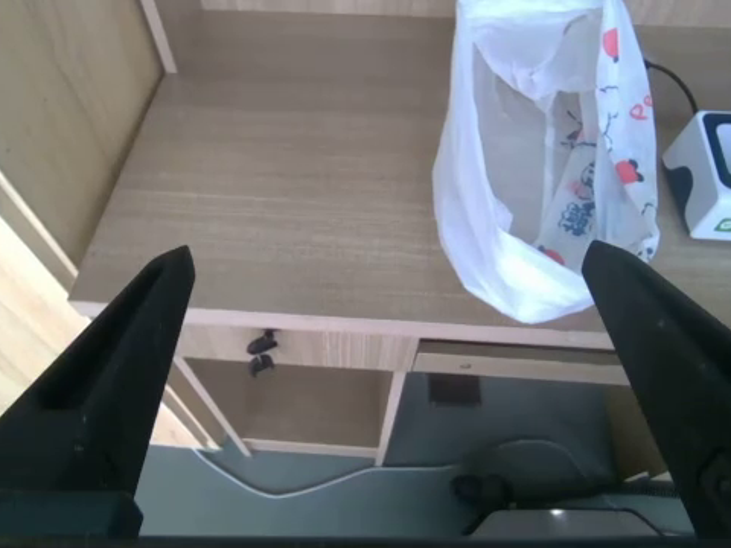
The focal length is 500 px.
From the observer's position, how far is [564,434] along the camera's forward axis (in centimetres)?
109.9

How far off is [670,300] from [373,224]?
393mm

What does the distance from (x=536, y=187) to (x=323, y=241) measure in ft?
0.731

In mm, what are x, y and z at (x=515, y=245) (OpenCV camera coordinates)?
(102, -19, 360)

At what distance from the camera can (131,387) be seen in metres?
0.091

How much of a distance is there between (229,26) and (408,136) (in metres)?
0.308

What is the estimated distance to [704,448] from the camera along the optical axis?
0.088 metres

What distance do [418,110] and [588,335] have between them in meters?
0.309

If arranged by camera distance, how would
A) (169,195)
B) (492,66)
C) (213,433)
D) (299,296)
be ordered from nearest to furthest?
(299,296)
(169,195)
(492,66)
(213,433)

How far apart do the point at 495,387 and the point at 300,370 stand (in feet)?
1.455

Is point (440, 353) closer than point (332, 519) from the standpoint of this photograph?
Yes

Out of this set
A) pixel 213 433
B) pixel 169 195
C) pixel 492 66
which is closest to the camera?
pixel 169 195

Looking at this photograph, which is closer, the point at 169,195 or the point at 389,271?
the point at 389,271

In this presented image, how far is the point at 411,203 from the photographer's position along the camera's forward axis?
0.507 meters

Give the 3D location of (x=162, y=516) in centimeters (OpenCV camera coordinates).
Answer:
(-40.0, 47.7, 97.2)

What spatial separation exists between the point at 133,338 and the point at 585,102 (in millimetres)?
548

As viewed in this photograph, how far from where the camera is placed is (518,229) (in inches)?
19.57

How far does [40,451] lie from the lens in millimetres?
71

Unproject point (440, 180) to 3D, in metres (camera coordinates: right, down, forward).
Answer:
(0.064, -0.081, 0.455)

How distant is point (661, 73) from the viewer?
0.650m

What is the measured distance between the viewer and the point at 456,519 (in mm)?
997

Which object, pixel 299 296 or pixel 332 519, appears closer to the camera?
pixel 299 296

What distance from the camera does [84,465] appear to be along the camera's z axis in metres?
0.074
